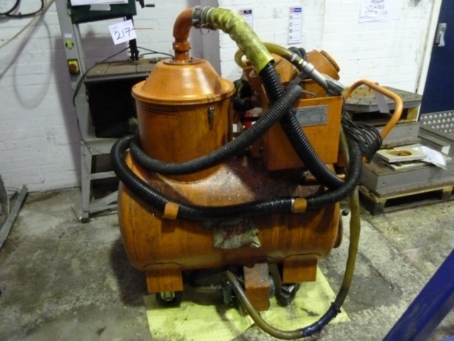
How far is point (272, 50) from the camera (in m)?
1.278
